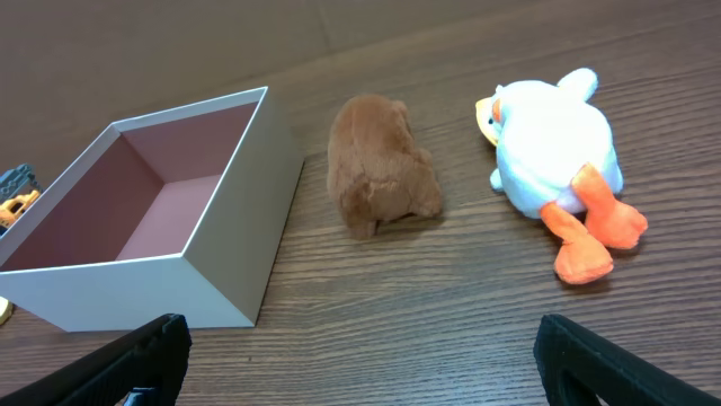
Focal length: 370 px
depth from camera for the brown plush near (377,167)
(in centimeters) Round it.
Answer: 26 centimeters
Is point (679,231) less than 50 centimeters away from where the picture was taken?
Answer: Yep
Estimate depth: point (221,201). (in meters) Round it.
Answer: 0.25 meters
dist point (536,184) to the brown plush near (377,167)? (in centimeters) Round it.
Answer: 10 centimeters
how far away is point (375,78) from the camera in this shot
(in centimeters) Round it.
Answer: 49 centimeters
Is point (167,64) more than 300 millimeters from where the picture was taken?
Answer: Yep
